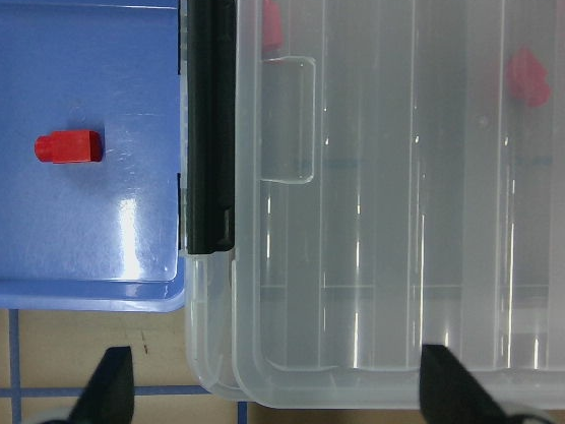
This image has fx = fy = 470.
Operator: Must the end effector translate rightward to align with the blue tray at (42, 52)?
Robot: no
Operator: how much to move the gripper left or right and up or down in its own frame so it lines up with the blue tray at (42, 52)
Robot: 21.8 cm left / 15.5 cm up
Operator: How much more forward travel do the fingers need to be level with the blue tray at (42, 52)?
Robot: 33.8 cm
